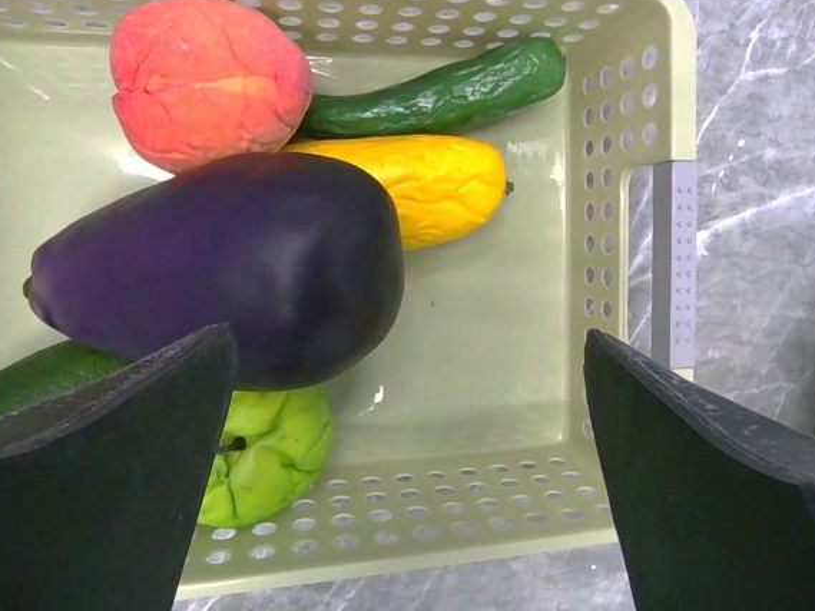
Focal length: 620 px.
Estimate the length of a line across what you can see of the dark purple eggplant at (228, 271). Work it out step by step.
Physical size ≈ 12.5 cm
Endpoints: (32, 271), (403, 271)
Size in pixels = 403 - 32 = 371 px
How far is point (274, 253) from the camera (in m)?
0.172
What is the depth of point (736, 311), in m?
0.339
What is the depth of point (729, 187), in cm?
33.4
